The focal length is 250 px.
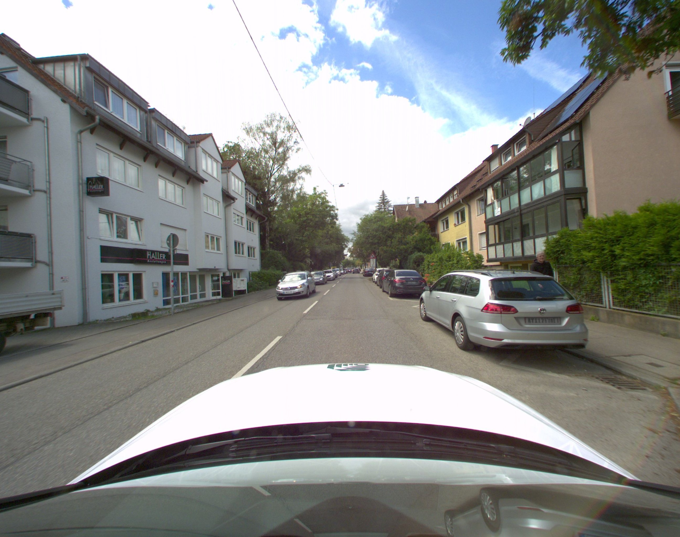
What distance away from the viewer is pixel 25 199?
954cm

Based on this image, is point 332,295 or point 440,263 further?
point 440,263

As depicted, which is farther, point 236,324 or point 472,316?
point 236,324

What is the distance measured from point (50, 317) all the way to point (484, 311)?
31.8 ft

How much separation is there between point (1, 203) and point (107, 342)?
896cm

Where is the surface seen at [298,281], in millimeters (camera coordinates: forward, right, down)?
(14253, -2568, 819)

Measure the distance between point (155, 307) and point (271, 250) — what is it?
69.6 ft

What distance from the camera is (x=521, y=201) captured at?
45.9 ft

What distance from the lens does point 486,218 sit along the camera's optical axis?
17.7 m

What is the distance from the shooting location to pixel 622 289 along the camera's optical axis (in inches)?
218

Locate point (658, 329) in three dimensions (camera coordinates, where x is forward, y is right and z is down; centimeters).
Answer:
(482, 594, 118)

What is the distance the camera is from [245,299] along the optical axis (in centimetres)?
1505

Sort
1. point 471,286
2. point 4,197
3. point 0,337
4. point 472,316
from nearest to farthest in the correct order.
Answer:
point 472,316 < point 471,286 < point 0,337 < point 4,197

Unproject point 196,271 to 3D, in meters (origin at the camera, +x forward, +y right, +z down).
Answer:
(16.61, -9.71, 0.27)

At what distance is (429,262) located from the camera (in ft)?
69.0

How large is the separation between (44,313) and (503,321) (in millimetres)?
10129

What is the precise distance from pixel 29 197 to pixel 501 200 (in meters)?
22.5

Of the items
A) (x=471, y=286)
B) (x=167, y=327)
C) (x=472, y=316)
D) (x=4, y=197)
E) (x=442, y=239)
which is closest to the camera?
(x=472, y=316)

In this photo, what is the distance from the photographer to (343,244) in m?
76.0

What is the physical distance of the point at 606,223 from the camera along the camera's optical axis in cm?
572

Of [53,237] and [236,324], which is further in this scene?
[53,237]

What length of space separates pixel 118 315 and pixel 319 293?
972 centimetres

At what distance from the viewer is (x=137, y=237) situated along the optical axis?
12.8 meters
